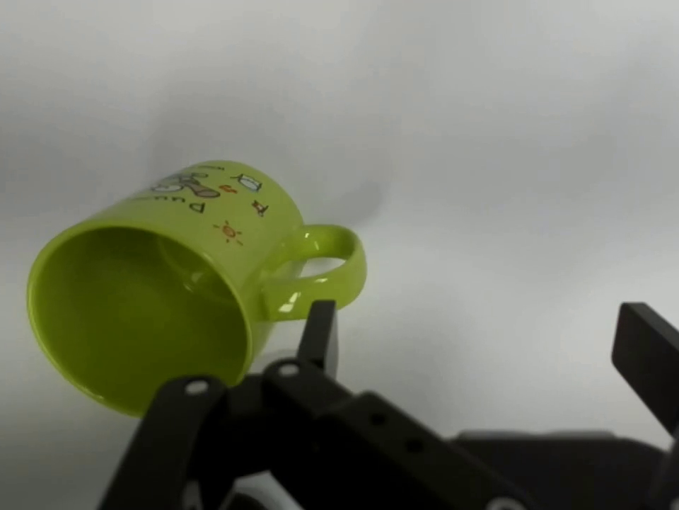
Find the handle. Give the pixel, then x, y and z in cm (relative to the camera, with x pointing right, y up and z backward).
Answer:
(351, 273), at (0.5, -0.8, -20.9)

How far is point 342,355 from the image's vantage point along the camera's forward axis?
306 mm

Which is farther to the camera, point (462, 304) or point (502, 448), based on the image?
point (462, 304)

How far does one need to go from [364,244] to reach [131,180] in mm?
125

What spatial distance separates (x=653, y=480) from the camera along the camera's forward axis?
7.3cm

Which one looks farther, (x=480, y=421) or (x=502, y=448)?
(x=480, y=421)

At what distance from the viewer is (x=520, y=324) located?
11.09 inches

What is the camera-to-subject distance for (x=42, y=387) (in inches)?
13.60

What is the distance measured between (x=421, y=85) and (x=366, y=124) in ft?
0.10

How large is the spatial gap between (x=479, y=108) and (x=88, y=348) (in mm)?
201

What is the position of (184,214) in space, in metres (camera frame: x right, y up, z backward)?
(-0.056, 0.015, -0.195)

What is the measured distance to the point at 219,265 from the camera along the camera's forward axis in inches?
7.38

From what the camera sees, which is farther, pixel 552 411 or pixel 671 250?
pixel 552 411

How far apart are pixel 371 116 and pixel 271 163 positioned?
0.183 feet

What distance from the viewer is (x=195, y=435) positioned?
9.6 cm

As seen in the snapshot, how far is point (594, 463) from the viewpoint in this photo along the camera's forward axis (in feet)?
0.28

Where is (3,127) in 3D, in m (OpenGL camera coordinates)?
(-0.169, 0.064, -0.278)

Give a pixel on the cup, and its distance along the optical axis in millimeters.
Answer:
(139, 319), 257 millimeters

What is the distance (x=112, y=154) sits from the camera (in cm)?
27.5
